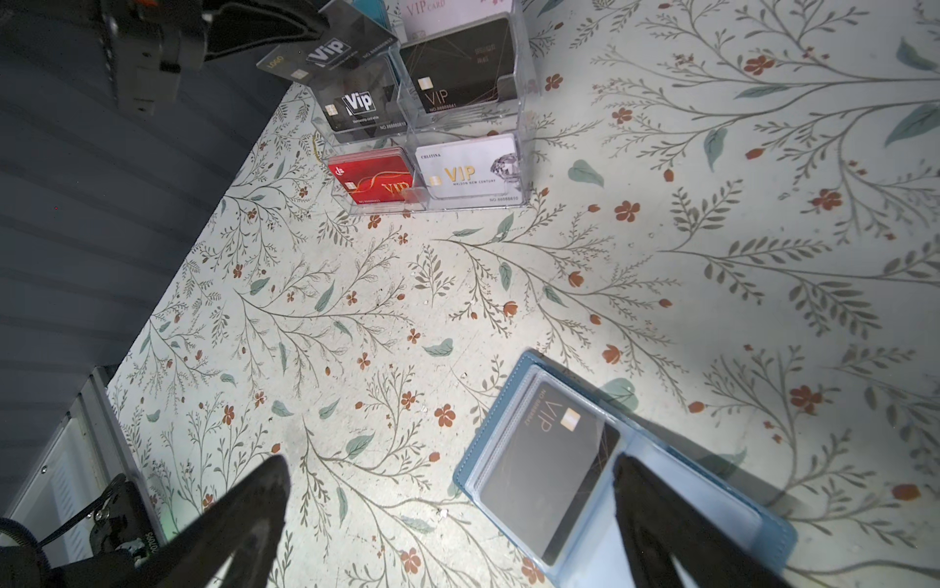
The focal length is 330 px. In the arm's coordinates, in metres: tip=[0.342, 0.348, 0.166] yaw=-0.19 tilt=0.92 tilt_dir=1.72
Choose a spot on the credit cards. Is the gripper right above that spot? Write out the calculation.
Credit cards: at (549, 457)
Where the gripper would land: (535, 447)
Offset right in the picture ≈ 0.008 m
Offset up in the picture ≈ -0.006 m
Picture right, in the arm's axes = (cos(yaw), sin(yaw)) = (cos(-0.19), sin(-0.19)) = (0.982, -0.189)
Picture up, in the arm's axes = (-sin(yaw), cos(yaw)) = (0.189, 0.982)
Move = offset right × picture right + offset up × picture up = 0.008 × (0.982, -0.189) + (-0.006) × (0.189, 0.982) = (0.007, -0.007) m
Target = tip + move = (0.342, 0.348) + (0.007, -0.007) = (0.349, 0.341) m
Distance to move = √(0.007² + (-0.007)²) = 0.010 m
Lined up (within 0.02 m)? 0.010 < 0.02, so yes
